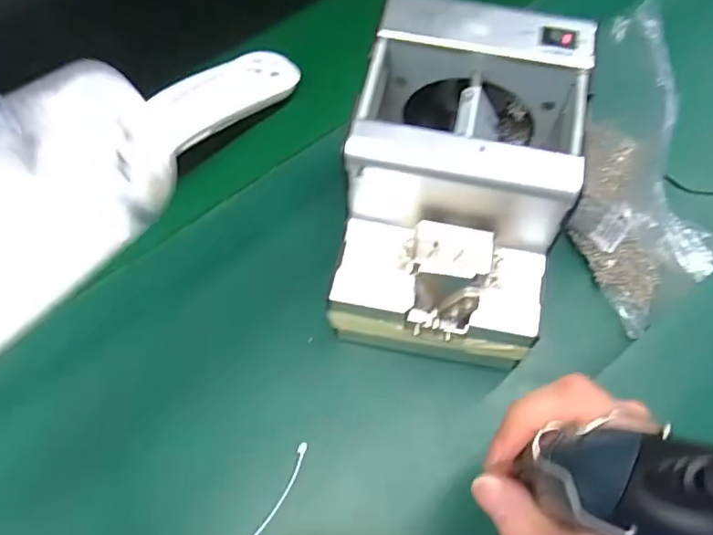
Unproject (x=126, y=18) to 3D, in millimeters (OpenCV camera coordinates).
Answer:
(-498, -542, 1305)

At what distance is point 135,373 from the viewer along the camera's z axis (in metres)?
0.426

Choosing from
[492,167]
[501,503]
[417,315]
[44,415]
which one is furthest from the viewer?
[44,415]

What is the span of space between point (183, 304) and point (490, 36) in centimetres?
28.8

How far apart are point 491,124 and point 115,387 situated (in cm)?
31.7

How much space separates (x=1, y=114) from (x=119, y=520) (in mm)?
309

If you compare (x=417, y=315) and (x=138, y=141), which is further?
(x=417, y=315)

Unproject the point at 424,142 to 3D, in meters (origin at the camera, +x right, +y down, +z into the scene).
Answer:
(0.037, -0.066, 0.301)

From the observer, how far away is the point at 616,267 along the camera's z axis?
412 mm

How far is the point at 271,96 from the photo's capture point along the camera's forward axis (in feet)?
1.567

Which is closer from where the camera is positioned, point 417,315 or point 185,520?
point 417,315

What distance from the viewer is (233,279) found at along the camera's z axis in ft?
1.483

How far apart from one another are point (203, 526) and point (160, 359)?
12.5 cm

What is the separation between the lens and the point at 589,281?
0.415m

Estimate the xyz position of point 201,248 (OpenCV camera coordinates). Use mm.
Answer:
(-118, -14, 448)

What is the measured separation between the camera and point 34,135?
0.206 metres

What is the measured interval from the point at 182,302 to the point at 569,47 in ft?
1.050

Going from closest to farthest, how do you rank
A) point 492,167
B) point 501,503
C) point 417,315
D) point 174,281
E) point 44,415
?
point 501,503
point 492,167
point 417,315
point 44,415
point 174,281

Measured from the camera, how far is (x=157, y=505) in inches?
15.95

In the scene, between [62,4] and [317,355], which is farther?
[62,4]

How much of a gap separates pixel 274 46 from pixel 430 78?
0.210 meters

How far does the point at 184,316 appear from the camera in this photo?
0.443 meters

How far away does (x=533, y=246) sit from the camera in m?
0.338
